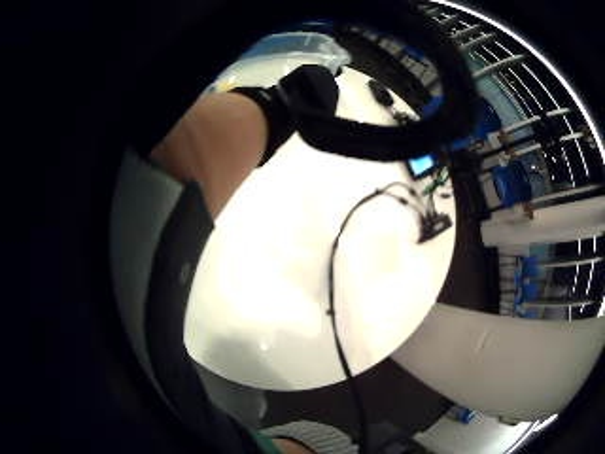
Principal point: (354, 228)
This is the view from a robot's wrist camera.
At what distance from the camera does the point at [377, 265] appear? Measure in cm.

approximately 30.3 centimeters

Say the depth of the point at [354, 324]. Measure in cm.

approximately 26.2 centimeters

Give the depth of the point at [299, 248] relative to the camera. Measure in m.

approximately 0.243 meters

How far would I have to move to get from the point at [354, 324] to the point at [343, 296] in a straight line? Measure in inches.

approximately 2.6 inches

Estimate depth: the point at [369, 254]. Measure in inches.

approximately 11.8 inches

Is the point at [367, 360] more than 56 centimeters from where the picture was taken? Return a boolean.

false

